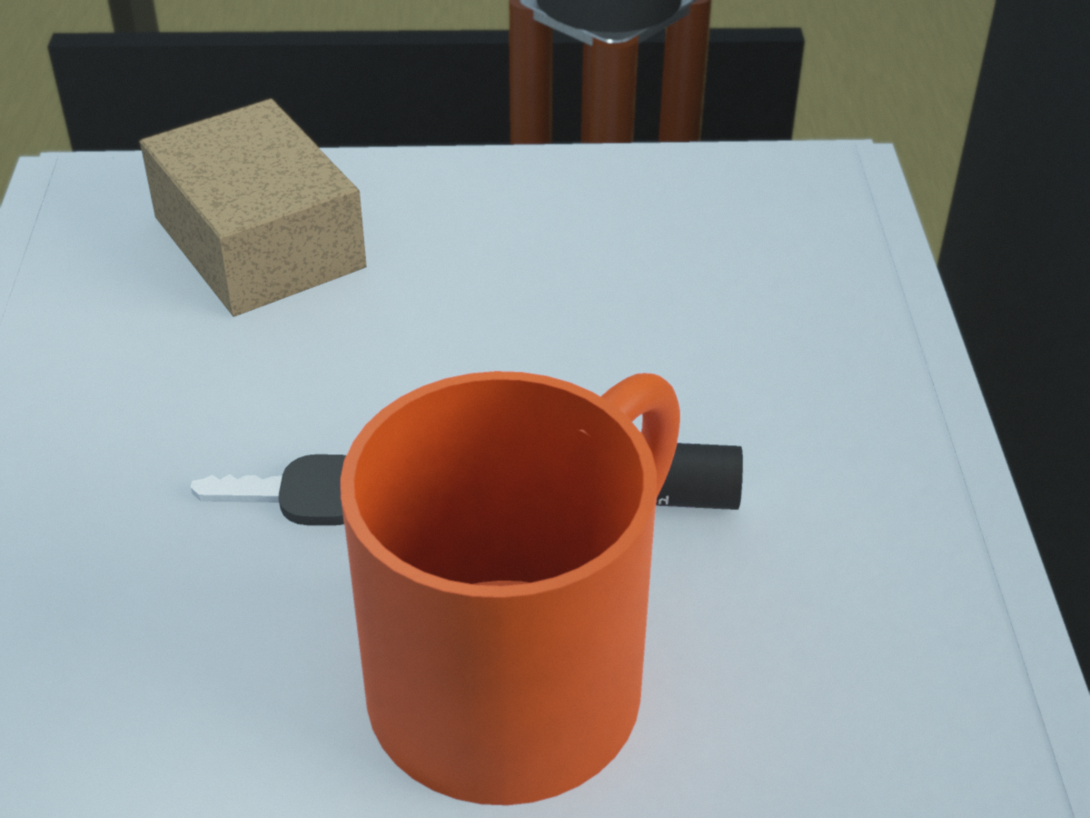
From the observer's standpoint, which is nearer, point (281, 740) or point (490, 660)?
point (490, 660)

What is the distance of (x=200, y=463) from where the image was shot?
0.458 m

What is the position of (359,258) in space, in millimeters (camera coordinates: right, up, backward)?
(-62, 50, -522)

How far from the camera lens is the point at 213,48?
1.116 m

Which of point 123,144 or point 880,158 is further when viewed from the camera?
point 123,144

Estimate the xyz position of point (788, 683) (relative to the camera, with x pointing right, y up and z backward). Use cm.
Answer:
(6.3, -7.1, -40.0)

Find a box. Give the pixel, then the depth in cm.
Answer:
[254, 205], 49.7 cm

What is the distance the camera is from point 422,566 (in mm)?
404

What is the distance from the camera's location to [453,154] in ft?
1.896

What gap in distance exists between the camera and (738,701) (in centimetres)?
39.6

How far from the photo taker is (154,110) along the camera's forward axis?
1.149 m

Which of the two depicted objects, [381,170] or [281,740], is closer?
[281,740]

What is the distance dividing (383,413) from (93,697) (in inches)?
4.40

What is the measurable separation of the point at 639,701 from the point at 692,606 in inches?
1.54

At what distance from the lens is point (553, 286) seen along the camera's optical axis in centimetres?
52.0

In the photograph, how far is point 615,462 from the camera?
369 mm

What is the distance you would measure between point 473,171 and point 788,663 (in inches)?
9.54

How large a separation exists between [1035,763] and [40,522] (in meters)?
0.276
